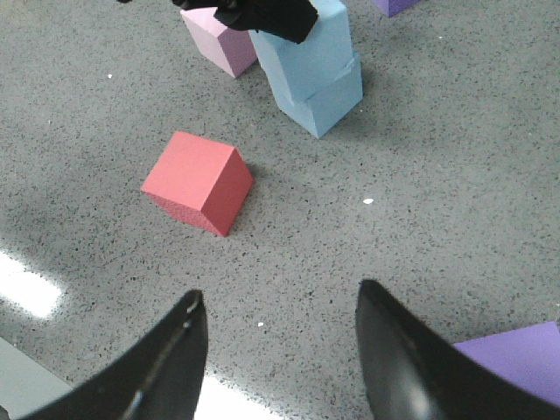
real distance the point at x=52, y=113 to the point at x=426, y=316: 46 cm
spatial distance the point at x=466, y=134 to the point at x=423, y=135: 4 cm
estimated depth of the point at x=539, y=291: 31 cm
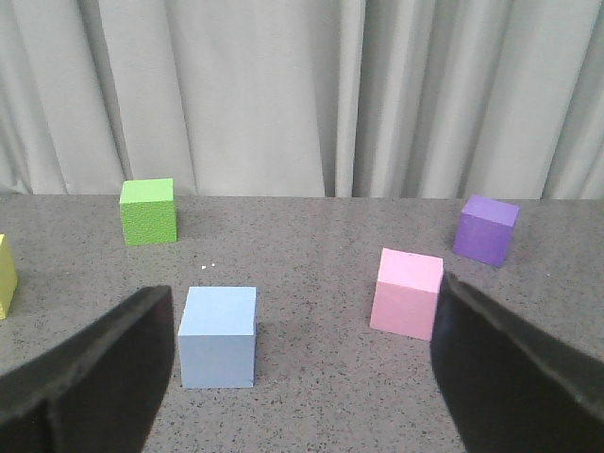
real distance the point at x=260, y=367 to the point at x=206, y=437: 8 cm
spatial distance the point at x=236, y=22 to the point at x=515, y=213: 43 cm
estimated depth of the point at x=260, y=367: 42 cm
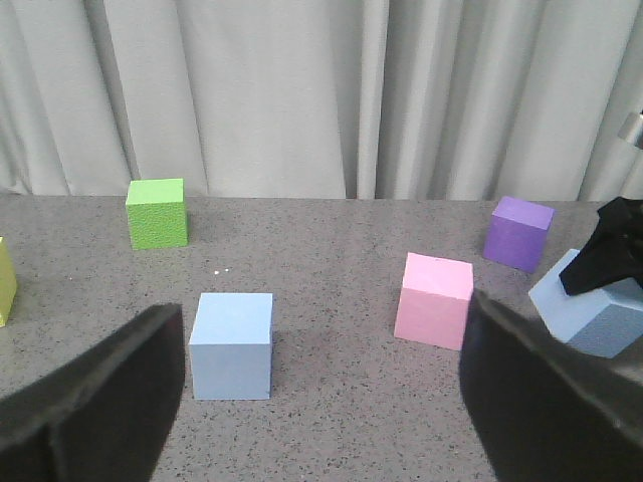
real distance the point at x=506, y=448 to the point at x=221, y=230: 55 cm
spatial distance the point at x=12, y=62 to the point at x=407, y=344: 56 cm
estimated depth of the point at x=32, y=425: 6 cm
